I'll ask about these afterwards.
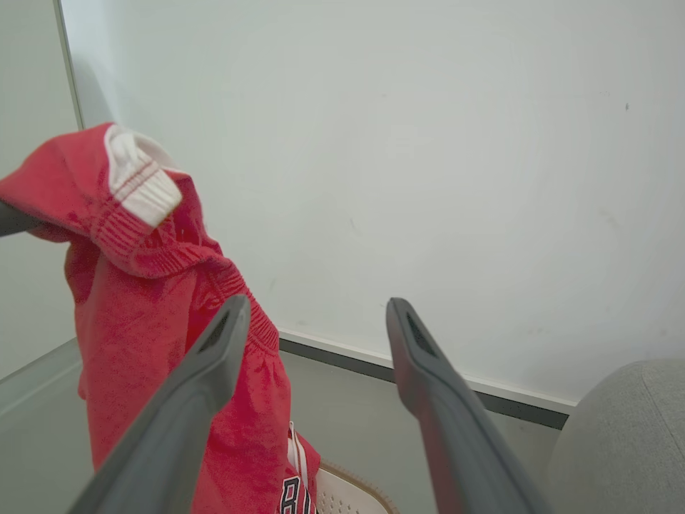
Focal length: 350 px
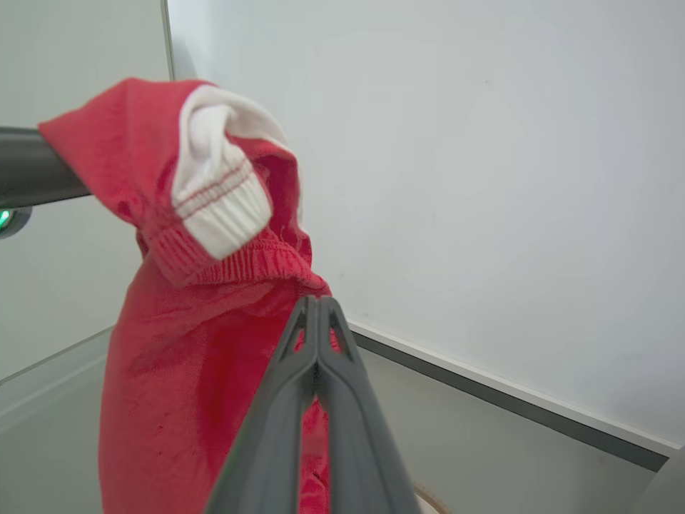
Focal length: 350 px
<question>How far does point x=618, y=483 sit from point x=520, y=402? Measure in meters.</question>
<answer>roughly 0.199 meters</answer>
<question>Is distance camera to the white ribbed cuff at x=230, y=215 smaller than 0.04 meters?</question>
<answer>nope</answer>
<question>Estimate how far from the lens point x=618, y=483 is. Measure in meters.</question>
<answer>roughly 0.561 meters</answer>
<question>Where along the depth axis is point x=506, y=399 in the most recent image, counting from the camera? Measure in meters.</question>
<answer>roughly 0.721 meters</answer>
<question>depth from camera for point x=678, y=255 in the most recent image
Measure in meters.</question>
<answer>roughly 0.507 meters</answer>
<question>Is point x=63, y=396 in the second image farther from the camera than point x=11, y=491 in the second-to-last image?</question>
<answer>yep</answer>
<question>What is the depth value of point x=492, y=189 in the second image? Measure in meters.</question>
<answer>roughly 0.624 meters</answer>
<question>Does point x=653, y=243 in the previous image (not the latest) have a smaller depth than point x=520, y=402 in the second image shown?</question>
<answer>yep</answer>
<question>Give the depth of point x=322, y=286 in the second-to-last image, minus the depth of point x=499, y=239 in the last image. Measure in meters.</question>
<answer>0.158 meters</answer>
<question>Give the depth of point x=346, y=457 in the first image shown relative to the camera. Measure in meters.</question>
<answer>roughly 0.623 meters</answer>
